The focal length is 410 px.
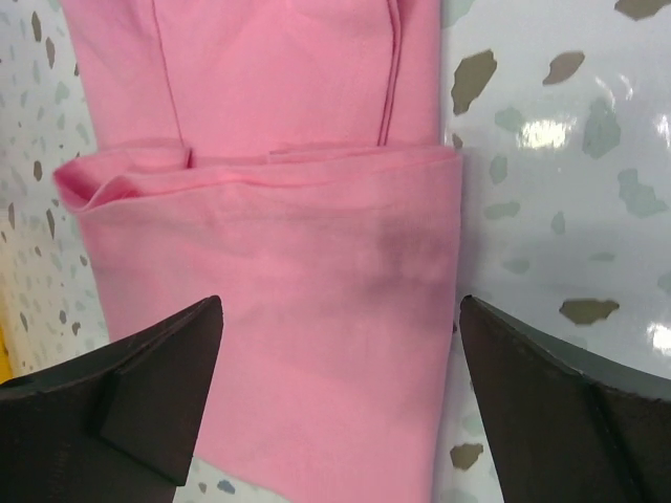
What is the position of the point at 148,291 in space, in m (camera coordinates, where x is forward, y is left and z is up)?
(0.277, 0.132, -0.023)

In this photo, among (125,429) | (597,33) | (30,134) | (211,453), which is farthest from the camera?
(30,134)

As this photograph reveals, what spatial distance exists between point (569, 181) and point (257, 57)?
0.16 meters

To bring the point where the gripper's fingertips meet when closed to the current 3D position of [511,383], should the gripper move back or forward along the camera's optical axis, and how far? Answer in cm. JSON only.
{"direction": "back", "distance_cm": 4.5}

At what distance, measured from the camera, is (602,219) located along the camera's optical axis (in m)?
0.15

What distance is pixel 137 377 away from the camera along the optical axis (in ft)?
0.29

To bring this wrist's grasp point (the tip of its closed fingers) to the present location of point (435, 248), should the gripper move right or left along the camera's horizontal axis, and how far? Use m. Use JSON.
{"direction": "right", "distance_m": 0.040}

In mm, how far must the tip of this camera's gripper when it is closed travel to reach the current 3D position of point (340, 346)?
65

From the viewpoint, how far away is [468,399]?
0.19 m

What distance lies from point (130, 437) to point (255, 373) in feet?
0.54

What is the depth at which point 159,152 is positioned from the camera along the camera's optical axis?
0.23 m

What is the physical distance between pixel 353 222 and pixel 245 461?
0.18 metres

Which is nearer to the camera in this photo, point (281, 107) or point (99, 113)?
point (281, 107)

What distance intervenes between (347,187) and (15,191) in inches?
14.35

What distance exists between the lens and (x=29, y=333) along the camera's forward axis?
430 mm

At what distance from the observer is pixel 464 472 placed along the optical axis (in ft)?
0.66

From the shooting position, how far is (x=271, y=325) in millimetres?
230

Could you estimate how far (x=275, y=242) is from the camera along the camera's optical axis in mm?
213

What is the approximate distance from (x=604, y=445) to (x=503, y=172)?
11.7 cm

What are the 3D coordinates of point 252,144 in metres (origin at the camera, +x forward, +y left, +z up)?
(0.213, 0.048, 0.059)

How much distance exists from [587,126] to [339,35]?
109 millimetres

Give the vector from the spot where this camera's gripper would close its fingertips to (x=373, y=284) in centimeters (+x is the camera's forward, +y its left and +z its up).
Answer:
(4.1, -1.5, 0.6)

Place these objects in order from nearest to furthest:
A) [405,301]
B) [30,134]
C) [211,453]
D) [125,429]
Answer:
1. [125,429]
2. [405,301]
3. [211,453]
4. [30,134]

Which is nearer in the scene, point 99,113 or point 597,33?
point 597,33

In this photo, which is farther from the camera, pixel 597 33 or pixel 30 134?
pixel 30 134

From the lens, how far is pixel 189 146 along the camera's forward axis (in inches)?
8.99

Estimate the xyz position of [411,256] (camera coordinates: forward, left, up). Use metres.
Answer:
(0.178, -0.029, 0.001)
